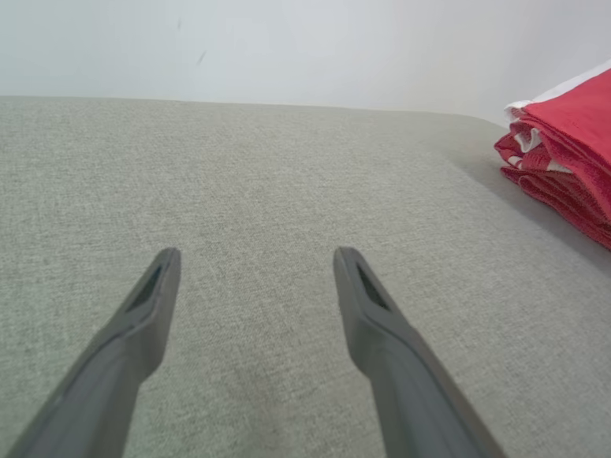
Query: How far apart are the spot at pixel (33, 277) and the spot at pixel (260, 258) in real space, point to point?
A) 16 centimetres B) 9 centimetres
Result: B
Query: What's the distance from my viewpoint to the spot at pixel (435, 178)?
A) 60 centimetres B) 20 centimetres C) 34 centimetres D) 106 centimetres
Result: C
Query: When you look at this photo, can you tell me which of the two, the spot at pixel (120, 131) or the spot at pixel (260, 258), is positioned farther away from the camera that took it?
A) the spot at pixel (260, 258) B) the spot at pixel (120, 131)
Result: B
Query: Find the distance between the spot at pixel (435, 178) and the spot at pixel (605, 301).
A) 30 centimetres B) 14 centimetres
Result: B
Query: Next: the spot at pixel (605, 301) or the spot at pixel (527, 89), which is closer to the camera?
A) the spot at pixel (605, 301) B) the spot at pixel (527, 89)
Result: A
Query: Would the spot at pixel (12, 3) be more than 20 centimetres from the camera in this shot?
A) Yes B) No
Result: A
Query: Checking: how far is the spot at pixel (12, 3) from the spot at pixel (120, 131)?
A) 25 centimetres B) 13 centimetres
Result: A
Query: Report the depth value at the spot at pixel (33, 277).
A) 23 centimetres B) 13 centimetres C) 7 centimetres
Result: B
